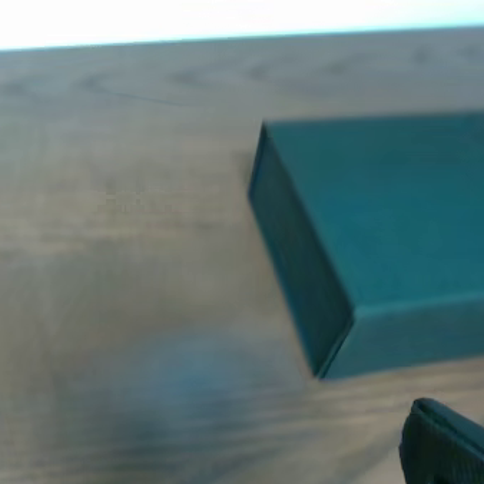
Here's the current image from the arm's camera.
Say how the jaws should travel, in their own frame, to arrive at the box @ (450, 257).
right 6.2 inches, down 1.9 inches, forward 6.9 inches
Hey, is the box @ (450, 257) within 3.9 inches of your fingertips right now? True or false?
false
